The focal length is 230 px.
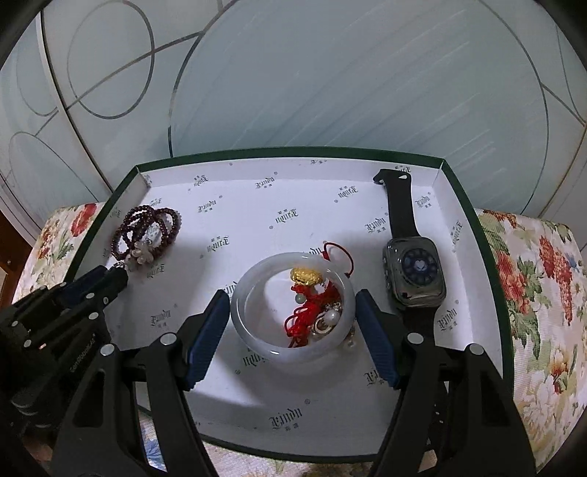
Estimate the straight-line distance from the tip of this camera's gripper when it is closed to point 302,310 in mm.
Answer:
8

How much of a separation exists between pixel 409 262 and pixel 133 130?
0.292 m

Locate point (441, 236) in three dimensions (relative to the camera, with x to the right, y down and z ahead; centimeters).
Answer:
(12.0, 0.0, 15.4)

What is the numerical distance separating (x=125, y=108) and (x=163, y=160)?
0.265 ft

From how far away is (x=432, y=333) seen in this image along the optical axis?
0.111 m

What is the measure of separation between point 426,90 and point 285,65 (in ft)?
0.384

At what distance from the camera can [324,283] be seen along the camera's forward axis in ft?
0.438

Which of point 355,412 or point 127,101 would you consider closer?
point 355,412

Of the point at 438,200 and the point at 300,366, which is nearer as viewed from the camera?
the point at 300,366

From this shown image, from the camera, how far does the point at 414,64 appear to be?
118mm

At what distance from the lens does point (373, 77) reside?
0.137 metres

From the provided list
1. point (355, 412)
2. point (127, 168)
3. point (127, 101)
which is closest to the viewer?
point (355, 412)

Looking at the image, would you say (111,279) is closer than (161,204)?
Yes

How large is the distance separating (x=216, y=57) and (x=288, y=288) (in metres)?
0.188

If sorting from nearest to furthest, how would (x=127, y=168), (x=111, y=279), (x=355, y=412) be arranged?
(x=355, y=412) < (x=111, y=279) < (x=127, y=168)

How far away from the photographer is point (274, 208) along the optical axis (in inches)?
7.27

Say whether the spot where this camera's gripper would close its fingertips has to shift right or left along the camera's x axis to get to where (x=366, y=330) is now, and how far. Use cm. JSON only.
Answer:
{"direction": "right", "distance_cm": 3.3}

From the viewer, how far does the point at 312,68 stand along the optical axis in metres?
0.139

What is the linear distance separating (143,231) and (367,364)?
20.2cm

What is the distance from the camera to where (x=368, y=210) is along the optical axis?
175 millimetres

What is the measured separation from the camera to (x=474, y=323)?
0.108 metres

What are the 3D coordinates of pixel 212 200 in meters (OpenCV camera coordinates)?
(-0.074, -0.034, 0.198)

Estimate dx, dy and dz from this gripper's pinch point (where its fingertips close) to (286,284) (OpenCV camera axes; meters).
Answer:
(-0.005, -0.006, 0.015)

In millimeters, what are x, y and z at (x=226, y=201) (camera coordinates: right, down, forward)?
(-60, -32, 195)

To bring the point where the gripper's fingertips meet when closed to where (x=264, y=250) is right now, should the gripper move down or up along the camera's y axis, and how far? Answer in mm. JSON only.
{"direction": "up", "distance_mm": 27}

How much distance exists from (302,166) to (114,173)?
268mm

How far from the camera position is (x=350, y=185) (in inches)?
7.61
